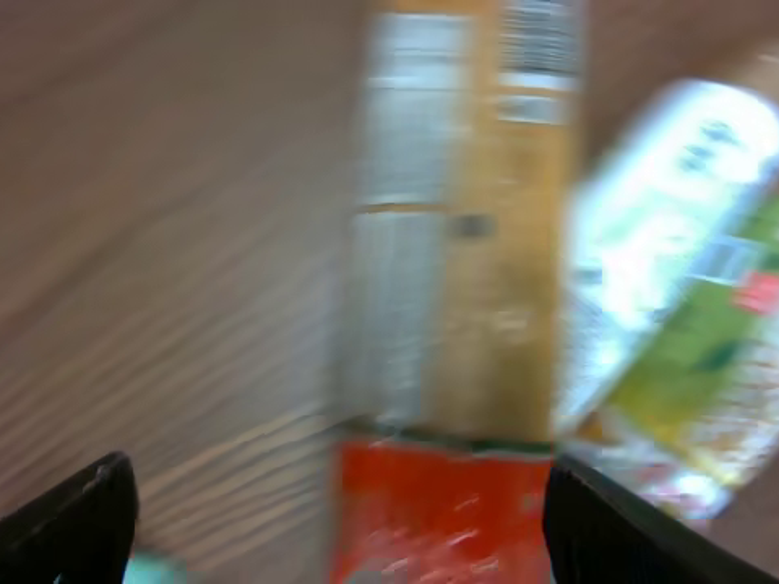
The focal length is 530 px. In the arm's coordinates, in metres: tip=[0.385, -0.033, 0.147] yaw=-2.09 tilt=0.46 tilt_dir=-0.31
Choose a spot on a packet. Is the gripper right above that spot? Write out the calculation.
Packet: at (723, 386)
Spot straight below the gripper: (365, 393)
Gap right in the picture ≈ 0.136 m
Gap up in the picture ≈ 0.002 m
Picture right, in the arm's axes = (cos(yaw), sin(yaw)) = (cos(-2.09), sin(-2.09)) = (-0.496, -0.868)
Picture up, in the arm's axes = (-sin(yaw), cos(yaw)) = (0.868, -0.496)
Move = gap right × picture right + gap up × picture up = 0.136 × (-0.496, -0.868) + 0.002 × (0.868, -0.496) = (-0.066, -0.119) m
Goal = tip + move = (0.385, -0.033) + (-0.066, -0.119) = (0.319, -0.152) m
Length of the move = √((-0.066)² + (-0.119)²) = 0.136 m
Lined up (within 0.02 m)? 0.136 ≥ 0.02, so no
